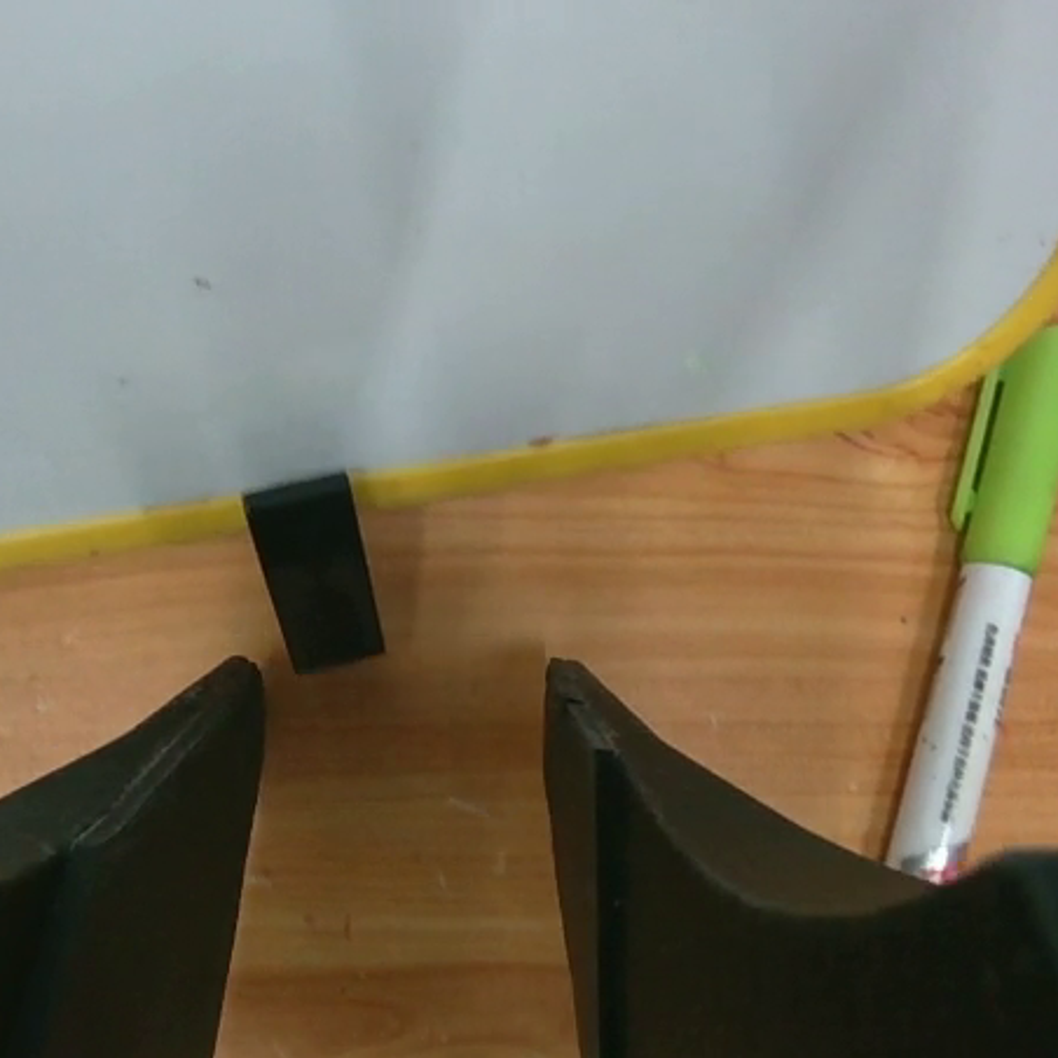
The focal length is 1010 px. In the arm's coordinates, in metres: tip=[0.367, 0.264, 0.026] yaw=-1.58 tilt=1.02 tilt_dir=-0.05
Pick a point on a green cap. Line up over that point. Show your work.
Green cap: pixel (1033, 387)
Going straight down, the gripper lands at: (401, 688)
Gap right in the image ≈ 0.100 m
Gap up in the image ≈ 0.047 m
Image right, in the arm's axes = (cos(yaw), sin(yaw)) = (cos(-1.58), sin(-1.58)) = (-0.009, -1.000)
Image up, in the arm's axes = (-sin(yaw), cos(yaw)) = (1.000, -0.009)
Move = gap right * image right + gap up * image up = 0.100 * (-0.009, -1.000) + 0.047 * (1.000, -0.009) = (0.046, -0.100) m
Goal = tip + move = (0.367, 0.264) + (0.046, -0.100) = (0.413, 0.164) m
Distance to move = sqrt(0.046^2 + (-0.100)^2) = 0.110 m
Already lined up (within 0.02 m)? 0.110 >= 0.02, so no
